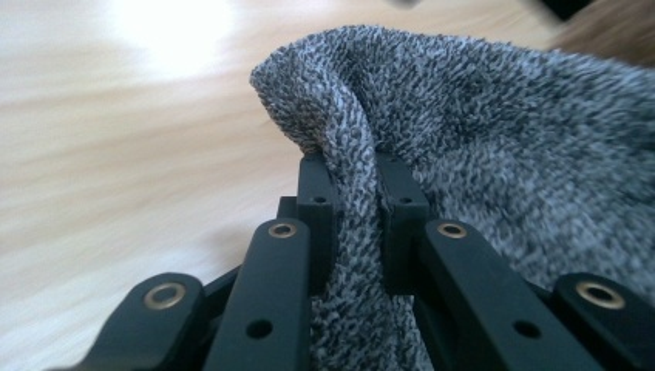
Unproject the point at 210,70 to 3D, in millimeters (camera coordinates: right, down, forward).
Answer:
(-79, -78, 226)

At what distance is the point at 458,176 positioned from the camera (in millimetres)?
127

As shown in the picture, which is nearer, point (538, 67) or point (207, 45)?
point (538, 67)

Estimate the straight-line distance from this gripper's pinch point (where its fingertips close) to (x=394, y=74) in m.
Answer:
0.038

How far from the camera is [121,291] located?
146 mm

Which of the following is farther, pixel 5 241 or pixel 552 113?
pixel 5 241

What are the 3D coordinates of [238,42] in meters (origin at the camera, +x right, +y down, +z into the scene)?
(-0.066, -0.107, 0.249)

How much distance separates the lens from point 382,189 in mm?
92

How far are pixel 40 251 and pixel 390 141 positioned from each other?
155mm

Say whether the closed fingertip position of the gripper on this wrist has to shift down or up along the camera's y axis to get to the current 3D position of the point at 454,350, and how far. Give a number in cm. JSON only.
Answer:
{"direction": "down", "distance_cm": 3.6}

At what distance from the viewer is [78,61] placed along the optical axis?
19.6cm

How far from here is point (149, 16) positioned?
9.13 inches

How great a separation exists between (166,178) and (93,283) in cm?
6.0

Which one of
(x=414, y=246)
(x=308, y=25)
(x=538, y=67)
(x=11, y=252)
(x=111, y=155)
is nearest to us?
(x=414, y=246)

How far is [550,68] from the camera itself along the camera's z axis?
11.3 centimetres

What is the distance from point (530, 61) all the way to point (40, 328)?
8.18 inches

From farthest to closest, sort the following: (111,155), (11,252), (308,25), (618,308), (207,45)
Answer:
(308,25) > (207,45) > (111,155) > (11,252) > (618,308)

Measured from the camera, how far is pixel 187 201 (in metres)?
0.176

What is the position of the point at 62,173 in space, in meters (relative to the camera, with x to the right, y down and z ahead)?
(-0.130, -0.006, 0.163)

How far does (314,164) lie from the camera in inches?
4.00

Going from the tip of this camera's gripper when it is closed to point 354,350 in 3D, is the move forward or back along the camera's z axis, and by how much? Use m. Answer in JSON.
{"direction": "back", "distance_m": 0.022}

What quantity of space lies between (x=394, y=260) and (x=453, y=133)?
2.52 inches

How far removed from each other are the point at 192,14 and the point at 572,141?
0.253 metres

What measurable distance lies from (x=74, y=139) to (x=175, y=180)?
5.4 cm

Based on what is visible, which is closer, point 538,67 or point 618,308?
point 618,308

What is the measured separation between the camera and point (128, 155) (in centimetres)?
17.8

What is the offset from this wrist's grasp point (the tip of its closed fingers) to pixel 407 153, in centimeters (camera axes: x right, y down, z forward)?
(2.5, -0.7, 1.9)
